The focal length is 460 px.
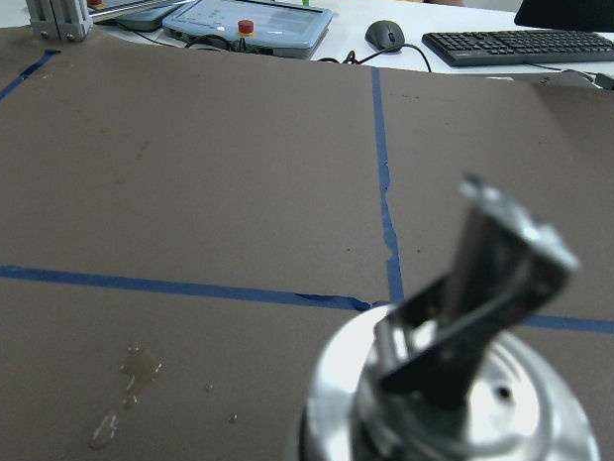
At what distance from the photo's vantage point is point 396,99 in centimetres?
54.4

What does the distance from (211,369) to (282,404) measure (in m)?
0.047

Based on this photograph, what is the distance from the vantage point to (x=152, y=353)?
272 millimetres

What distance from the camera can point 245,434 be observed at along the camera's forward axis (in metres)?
0.241

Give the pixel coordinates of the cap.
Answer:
(466, 389)

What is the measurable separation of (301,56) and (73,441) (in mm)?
756

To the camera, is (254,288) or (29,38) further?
(29,38)

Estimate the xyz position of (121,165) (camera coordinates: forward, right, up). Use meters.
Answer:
(0.407, -0.164, 0.058)

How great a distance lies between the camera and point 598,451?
0.812ft

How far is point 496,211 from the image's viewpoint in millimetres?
144

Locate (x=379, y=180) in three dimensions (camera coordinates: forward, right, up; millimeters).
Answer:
(419, 67, 45)

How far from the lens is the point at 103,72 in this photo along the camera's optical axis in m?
0.535

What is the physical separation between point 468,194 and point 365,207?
101 millimetres

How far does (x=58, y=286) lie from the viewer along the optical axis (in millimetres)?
303

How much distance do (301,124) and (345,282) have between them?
221 mm

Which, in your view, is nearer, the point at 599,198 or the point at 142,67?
the point at 599,198

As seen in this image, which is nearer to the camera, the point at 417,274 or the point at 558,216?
the point at 417,274

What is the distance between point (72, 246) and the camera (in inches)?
13.01
